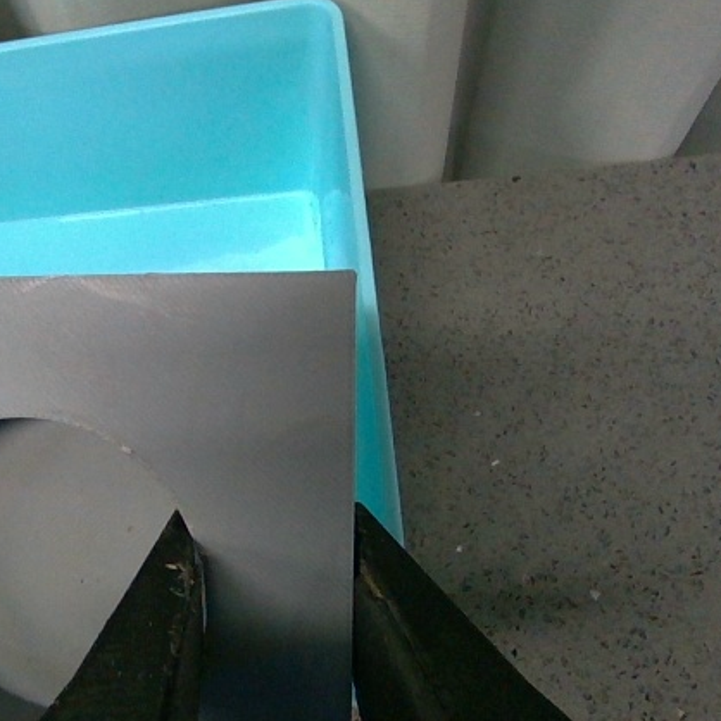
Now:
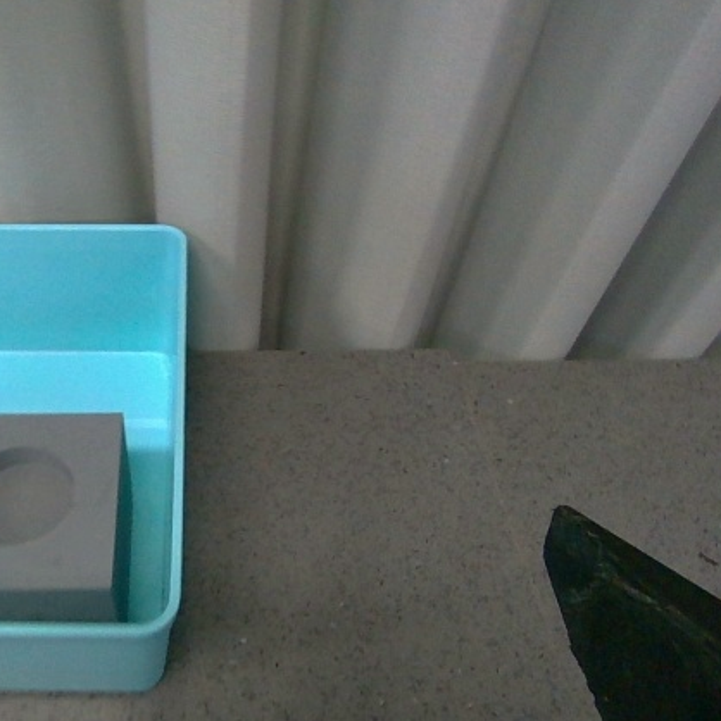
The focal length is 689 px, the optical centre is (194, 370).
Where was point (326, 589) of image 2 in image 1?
[581, 540]
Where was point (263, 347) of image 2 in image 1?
[449, 177]
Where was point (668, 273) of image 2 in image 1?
out of view
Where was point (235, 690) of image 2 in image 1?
hidden
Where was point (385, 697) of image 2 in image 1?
[686, 706]
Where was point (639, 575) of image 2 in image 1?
on the gripper
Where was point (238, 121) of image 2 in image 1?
out of view
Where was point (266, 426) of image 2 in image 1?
[471, 297]
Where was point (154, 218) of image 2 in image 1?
out of view
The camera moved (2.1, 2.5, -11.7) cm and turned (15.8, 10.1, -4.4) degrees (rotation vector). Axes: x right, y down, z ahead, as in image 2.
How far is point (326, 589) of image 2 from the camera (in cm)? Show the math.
Match in image 1: (581, 540)
Lens distortion: small
With the camera's turn undone = (581, 540) rotated by (-15.8, -10.1, 4.4) degrees = (446, 765)
Disparity in y = 765 - 589 = 176 px
Pixels from centre = 765 - 370 = 395 px
Depth = (focal length × move down - pixels from centre × move ahead) / disparity = (689 × 2.5 - 395 × (-11.7)) / 176 = (1722.5 - (-4621.5)) / 176 = 6344 / 176 = 36.0 cm
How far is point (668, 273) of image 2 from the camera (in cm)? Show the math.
Match in image 1: out of view, so can't triangulate
Estimated depth ≈ 44.5 cm
